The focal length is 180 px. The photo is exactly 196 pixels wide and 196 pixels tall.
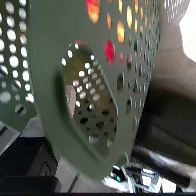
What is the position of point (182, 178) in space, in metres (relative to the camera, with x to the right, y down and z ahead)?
(0.193, 0.185, 0.375)

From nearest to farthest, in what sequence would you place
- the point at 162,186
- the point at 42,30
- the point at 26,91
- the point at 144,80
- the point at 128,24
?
the point at 42,30, the point at 128,24, the point at 144,80, the point at 26,91, the point at 162,186

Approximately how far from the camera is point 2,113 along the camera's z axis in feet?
1.272

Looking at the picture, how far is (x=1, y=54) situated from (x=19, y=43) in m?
0.039

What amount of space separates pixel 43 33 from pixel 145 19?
0.668ft

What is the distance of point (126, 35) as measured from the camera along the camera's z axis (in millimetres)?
191

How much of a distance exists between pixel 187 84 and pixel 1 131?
983mm

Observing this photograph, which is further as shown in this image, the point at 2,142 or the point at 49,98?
the point at 2,142

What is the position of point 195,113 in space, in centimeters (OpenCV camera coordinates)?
(29.0, 4.6, 48.6)

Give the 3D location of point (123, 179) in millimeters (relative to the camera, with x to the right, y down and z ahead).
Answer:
(109, 361, 764)

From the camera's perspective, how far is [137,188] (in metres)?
0.680

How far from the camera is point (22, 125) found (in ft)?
1.325

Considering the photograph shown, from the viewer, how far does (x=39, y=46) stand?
0.089 m

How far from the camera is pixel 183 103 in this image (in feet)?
1.705

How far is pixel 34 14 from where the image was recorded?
8.5 centimetres

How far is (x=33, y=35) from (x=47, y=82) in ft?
0.076

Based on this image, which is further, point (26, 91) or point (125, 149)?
point (26, 91)

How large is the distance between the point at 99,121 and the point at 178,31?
0.279 metres

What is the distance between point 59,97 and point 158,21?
335 millimetres

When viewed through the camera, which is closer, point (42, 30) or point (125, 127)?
point (42, 30)

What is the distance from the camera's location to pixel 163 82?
0.539 metres

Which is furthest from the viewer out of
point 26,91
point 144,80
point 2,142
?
point 2,142

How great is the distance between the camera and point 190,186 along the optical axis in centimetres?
37.7
